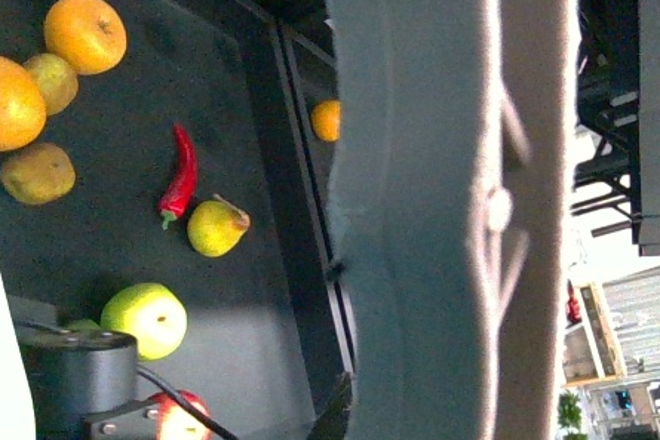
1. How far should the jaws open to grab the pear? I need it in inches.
~2.7 inches
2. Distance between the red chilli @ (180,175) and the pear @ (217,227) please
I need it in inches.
~3.3 inches
